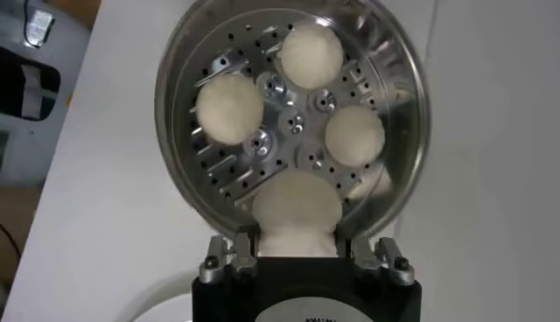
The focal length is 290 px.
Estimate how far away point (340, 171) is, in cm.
37.7
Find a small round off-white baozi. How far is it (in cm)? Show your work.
Position in the image: (230, 107)
Opposite edges: (229, 74), (229, 144)
Size in pixels = 144 - 74 = 70 px
Physical size ≈ 7.7 cm
Distance = focal length × physical size / size in pixels = 290 × 7.7 / 70 = 31.9 cm
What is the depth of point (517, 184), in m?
0.630
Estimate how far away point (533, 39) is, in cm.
67.1
